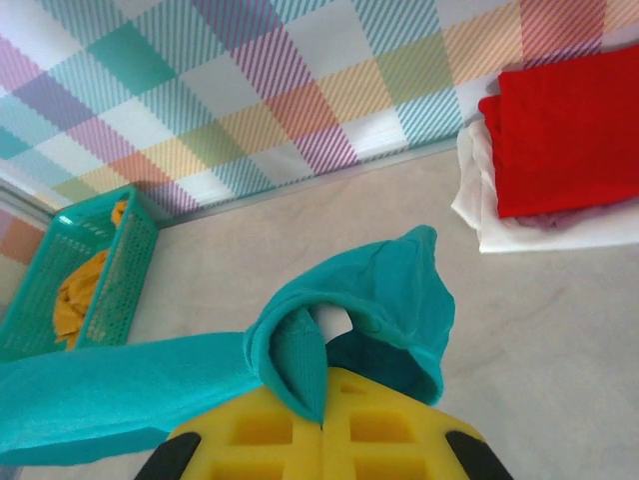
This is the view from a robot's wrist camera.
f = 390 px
The camera sees pixel column 306, row 299 at a depth of 3.4 in.
The picture puts pixel column 97, row 215 at a depth of 32.6 in.
From the camera's viewpoint, the closer of pixel column 377, row 134 and pixel column 236, row 184 is pixel column 377, row 134.
Between pixel column 341, row 88 and pixel column 578, row 277, the one lying at greater depth is pixel column 341, row 88.
From the viewpoint of this photo, pixel column 330, row 74 is 21.4 in away.
The straight-line distance between pixel column 377, row 134 and pixel column 578, row 277 is 13.6 in.
